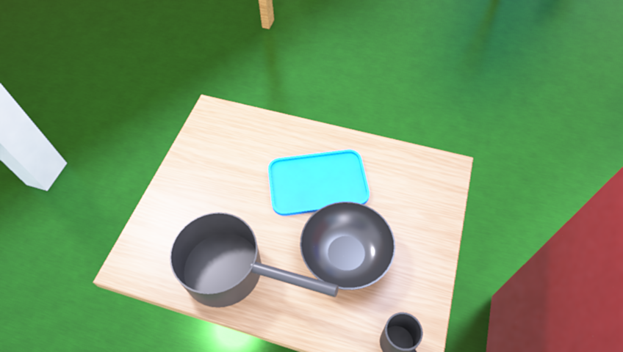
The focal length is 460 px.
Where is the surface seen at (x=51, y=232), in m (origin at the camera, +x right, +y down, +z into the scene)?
(-1.095, 0.239, 1.939)

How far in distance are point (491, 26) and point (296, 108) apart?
1.231m

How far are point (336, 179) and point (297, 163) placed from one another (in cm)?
10.4

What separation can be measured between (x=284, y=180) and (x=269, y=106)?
4.165ft

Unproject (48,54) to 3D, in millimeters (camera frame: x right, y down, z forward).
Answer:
(-1431, -662, 2514)

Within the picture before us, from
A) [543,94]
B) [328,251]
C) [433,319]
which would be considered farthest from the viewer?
[543,94]

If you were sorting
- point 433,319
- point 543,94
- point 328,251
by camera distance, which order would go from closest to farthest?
point 433,319 < point 328,251 < point 543,94

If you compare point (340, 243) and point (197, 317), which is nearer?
point (197, 317)

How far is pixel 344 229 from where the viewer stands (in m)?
1.009

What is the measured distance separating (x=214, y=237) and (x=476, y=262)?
1.225 metres

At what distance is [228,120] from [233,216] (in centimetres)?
34.1

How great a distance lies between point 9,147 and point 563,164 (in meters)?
2.331

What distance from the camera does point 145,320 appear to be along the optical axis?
5.704ft

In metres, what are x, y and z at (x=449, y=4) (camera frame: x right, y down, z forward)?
(0.803, -1.004, 2.689)

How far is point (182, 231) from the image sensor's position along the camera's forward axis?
36.25 inches

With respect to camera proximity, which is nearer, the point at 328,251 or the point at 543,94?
the point at 328,251

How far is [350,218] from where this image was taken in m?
1.008

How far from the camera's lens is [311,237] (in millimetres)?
980

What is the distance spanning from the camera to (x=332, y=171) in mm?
1094

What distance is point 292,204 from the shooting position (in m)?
1.048

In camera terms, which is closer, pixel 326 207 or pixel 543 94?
pixel 326 207

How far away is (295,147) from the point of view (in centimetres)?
113.6

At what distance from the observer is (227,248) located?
0.992m
